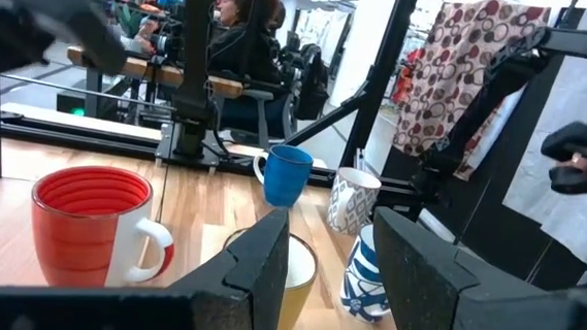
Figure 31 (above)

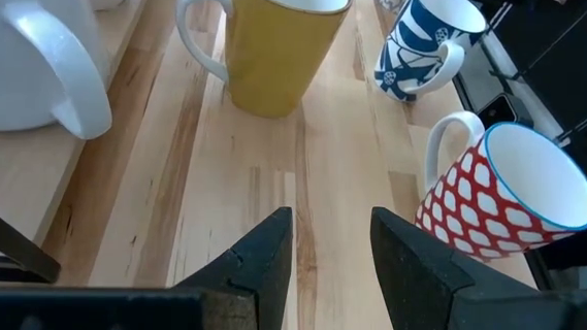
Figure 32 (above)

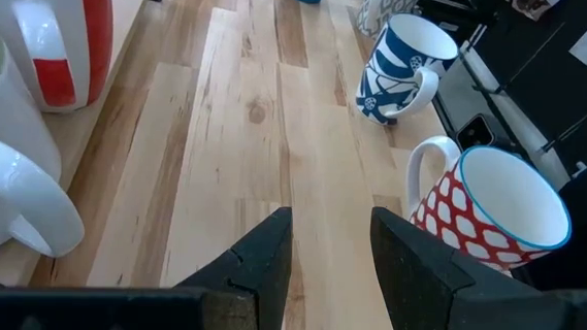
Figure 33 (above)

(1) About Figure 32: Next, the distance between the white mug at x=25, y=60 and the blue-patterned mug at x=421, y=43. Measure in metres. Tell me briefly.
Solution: Looks like 0.31 meters.
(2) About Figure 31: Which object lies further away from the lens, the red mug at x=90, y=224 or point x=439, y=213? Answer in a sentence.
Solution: My answer is point x=439, y=213.
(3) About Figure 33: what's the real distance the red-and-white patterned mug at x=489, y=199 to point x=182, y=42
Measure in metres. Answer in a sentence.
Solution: I'd say 0.36 meters.
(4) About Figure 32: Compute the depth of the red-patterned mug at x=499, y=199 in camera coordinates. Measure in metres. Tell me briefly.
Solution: Somewhere near 0.20 meters.
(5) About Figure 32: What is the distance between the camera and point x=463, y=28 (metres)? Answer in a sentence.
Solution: That's 0.31 meters.
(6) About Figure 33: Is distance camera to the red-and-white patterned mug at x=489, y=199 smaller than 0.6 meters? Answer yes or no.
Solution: yes
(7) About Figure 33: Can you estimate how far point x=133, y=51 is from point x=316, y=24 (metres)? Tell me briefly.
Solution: Close to 0.27 meters.
